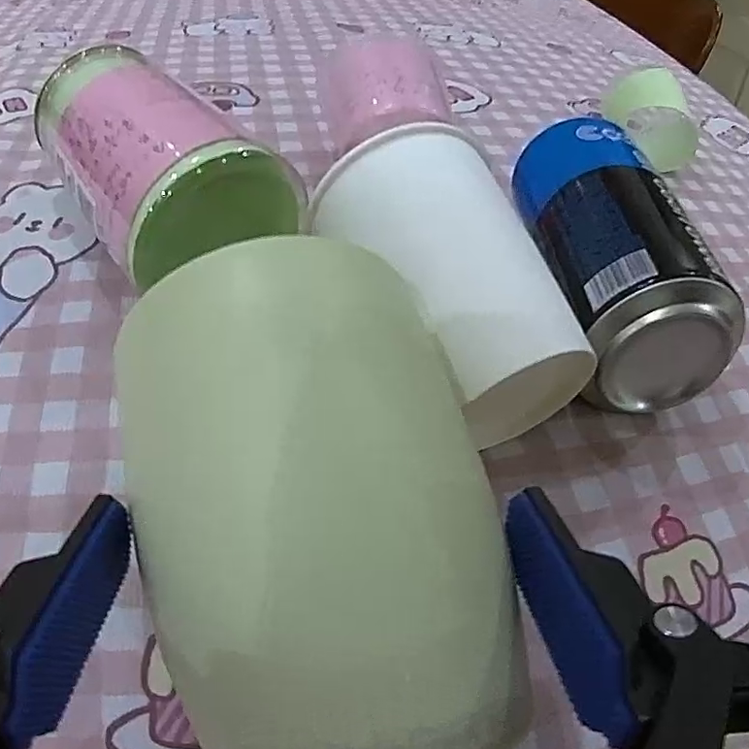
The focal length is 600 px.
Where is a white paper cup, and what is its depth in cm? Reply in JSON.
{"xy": [414, 195], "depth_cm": 17.5}
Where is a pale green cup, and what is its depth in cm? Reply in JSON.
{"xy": [328, 585], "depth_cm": 8.9}
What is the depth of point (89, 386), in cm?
19.5
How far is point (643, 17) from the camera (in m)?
0.740
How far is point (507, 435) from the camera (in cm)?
18.1
